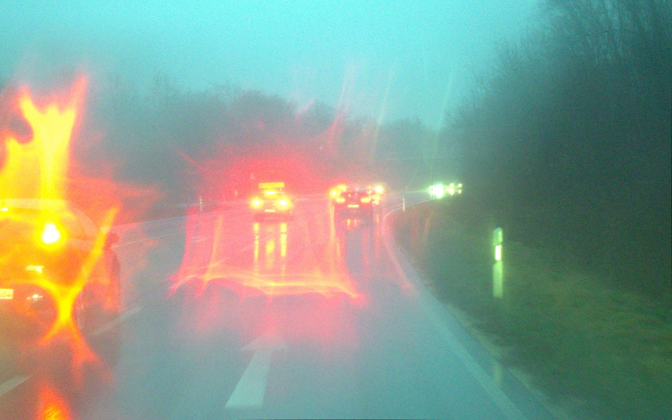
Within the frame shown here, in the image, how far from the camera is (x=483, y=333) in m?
13.4

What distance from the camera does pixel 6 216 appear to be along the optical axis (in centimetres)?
1156

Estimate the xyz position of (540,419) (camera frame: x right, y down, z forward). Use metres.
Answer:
(1.39, 1.43, 8.07)

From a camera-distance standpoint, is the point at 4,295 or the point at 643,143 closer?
the point at 4,295

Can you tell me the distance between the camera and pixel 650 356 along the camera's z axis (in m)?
10.6

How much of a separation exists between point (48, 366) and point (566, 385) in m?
4.86

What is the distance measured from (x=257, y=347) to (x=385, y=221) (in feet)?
137

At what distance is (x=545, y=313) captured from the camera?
14157mm

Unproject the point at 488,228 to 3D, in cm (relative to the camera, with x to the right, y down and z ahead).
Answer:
(210, 30, 1631)

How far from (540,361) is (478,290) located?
5.33 meters

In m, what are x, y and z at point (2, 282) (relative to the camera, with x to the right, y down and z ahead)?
(-3.12, 0.72, 11.31)

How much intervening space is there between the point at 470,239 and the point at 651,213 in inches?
554

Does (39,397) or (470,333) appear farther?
(470,333)

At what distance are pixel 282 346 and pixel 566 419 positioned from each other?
13.5 feet

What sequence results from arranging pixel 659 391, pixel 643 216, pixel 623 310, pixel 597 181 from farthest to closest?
pixel 597 181 > pixel 643 216 > pixel 623 310 > pixel 659 391

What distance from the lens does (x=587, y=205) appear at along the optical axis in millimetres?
35262

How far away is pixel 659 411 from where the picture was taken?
26.8 ft

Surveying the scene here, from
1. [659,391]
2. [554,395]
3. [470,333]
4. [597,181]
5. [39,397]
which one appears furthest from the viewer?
[597,181]

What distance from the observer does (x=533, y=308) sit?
48.7 feet

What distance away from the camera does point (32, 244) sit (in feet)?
37.4

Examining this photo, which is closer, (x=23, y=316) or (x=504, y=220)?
(x=23, y=316)

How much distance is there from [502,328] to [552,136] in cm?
3240

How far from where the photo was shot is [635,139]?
28078 mm
